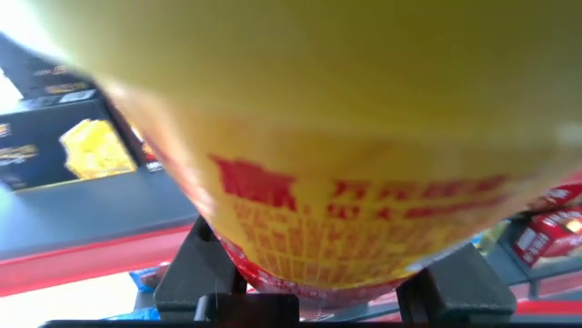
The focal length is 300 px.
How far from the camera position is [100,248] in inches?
12.38

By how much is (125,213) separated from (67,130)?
11.6 cm

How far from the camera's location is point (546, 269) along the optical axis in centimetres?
62.1

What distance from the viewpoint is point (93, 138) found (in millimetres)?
344

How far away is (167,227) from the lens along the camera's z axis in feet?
1.051

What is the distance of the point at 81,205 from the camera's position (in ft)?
1.128

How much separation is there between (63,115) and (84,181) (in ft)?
0.298

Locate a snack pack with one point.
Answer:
[346,182]

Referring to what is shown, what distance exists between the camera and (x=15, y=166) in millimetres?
354

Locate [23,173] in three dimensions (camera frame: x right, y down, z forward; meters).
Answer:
(-0.329, 0.008, 0.361)

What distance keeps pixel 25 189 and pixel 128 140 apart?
0.156m

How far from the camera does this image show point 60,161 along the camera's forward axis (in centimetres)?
35.9

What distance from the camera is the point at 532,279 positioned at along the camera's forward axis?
609 mm

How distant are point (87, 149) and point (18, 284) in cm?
15.8

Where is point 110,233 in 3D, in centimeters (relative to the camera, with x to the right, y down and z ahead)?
(-19.3, 7.1, 31.5)
